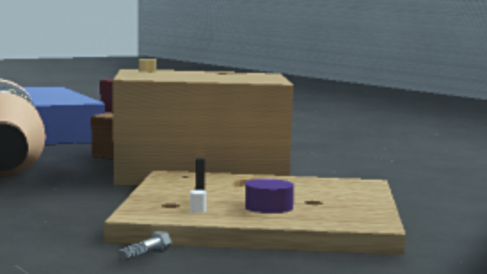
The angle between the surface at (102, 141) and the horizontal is 90 deg.
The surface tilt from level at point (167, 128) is 90 deg.
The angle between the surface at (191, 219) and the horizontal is 4 deg.
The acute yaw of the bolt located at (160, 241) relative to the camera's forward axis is 32 deg.
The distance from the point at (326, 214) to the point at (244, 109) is 5.3 inches.
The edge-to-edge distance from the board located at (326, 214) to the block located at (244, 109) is 0.2 inches.
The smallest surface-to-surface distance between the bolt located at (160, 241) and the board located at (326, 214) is 0.2 inches.
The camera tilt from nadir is 81 deg.
